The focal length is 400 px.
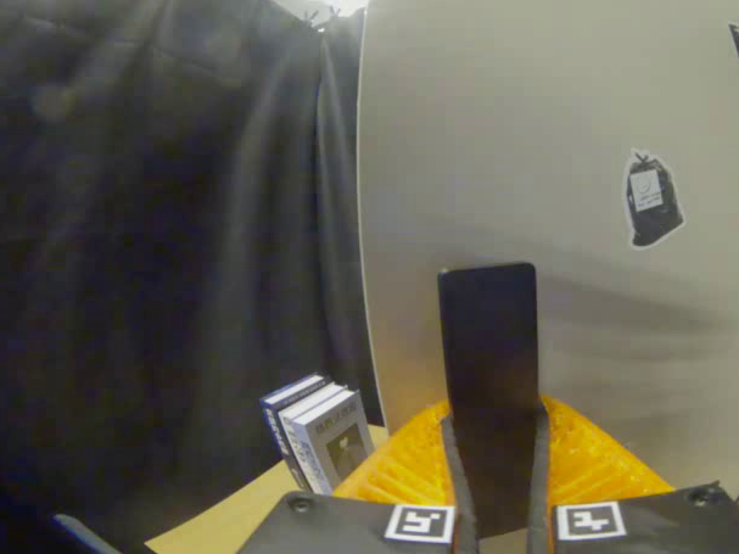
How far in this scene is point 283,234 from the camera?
0.917 m

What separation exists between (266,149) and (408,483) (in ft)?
2.944

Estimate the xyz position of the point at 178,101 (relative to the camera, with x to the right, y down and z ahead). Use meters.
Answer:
(-0.396, -0.346, 0.628)

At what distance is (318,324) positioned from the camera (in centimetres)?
98.6

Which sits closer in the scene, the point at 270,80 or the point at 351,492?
the point at 351,492

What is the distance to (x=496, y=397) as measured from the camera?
0.119 metres

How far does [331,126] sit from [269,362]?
25.95 inches

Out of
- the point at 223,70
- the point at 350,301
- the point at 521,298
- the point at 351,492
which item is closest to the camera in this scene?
the point at 351,492

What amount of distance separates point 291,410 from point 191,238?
1.299ft

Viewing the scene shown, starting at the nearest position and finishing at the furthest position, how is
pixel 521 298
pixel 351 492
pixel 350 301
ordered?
pixel 351 492
pixel 521 298
pixel 350 301

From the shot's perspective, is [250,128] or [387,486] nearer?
[387,486]

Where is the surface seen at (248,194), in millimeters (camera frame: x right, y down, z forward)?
(-273, -193, 835)

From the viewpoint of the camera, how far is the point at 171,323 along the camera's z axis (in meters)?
0.679

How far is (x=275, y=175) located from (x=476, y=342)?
86.3cm

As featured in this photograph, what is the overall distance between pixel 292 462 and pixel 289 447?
5.5cm

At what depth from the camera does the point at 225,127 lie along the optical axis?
0.753 m

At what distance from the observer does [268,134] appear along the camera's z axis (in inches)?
33.99

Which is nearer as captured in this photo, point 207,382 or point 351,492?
point 351,492

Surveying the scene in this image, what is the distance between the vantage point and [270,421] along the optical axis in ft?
2.103

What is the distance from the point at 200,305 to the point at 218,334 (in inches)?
3.00

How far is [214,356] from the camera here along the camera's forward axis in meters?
0.753

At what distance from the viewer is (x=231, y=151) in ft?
2.561

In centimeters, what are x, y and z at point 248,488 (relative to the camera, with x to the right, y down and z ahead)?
(-30.7, 51.4, 72.2)
